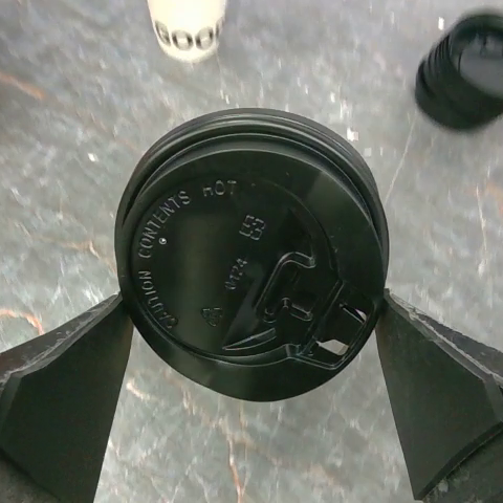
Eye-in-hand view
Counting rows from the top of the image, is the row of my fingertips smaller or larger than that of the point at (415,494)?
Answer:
The row number is smaller for the fingertips.
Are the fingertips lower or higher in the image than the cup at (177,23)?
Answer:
In the image, the fingertips appear lower than the cup at (177,23).
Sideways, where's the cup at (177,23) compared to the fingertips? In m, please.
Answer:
For the cup at (177,23): 0.069 m left.
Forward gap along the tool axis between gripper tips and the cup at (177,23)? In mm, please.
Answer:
Something like 323 mm.
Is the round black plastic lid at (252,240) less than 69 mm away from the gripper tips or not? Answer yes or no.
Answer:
yes
